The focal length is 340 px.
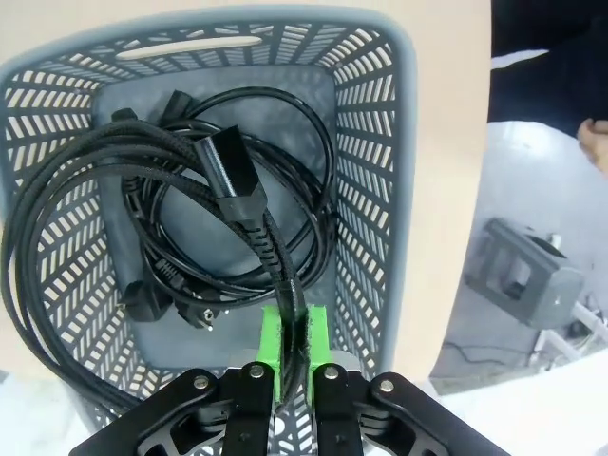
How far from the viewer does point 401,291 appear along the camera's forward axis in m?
0.186

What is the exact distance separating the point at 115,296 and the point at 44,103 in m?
0.177

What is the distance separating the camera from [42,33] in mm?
201

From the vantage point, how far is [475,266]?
135.6cm

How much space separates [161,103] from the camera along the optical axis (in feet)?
0.790

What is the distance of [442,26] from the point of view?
24.5cm

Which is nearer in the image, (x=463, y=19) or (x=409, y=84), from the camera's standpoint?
(x=409, y=84)

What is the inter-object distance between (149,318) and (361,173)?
207 mm

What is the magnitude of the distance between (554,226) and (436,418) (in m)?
1.717

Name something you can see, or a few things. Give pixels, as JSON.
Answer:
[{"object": "blocky black plug", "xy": [229, 171]}]

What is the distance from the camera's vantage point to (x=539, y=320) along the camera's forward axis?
1.033 metres

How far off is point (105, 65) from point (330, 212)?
20.1 centimetres

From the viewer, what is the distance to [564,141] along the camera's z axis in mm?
1196

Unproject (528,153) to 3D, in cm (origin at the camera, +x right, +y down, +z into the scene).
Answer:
(93.8, -34.5, 120.5)

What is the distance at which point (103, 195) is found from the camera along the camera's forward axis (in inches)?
10.09

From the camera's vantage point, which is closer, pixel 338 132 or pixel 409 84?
pixel 409 84

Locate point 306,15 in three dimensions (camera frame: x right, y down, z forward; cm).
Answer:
(0.1, -9.6, 13.0)
